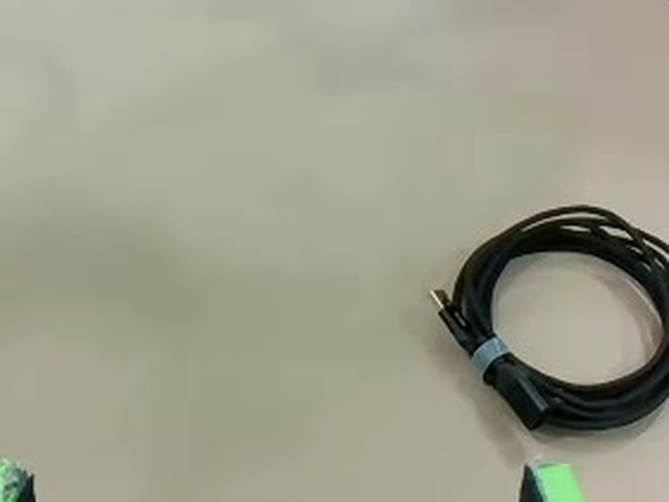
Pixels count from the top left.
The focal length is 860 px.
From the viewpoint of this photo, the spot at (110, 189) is 53 cm away.
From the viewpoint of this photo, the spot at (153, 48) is 62 cm away.
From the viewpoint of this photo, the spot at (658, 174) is 54 cm away.
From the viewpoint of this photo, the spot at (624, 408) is 42 cm away.
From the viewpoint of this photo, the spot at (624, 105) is 58 cm away.
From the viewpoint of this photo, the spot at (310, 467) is 42 cm away.
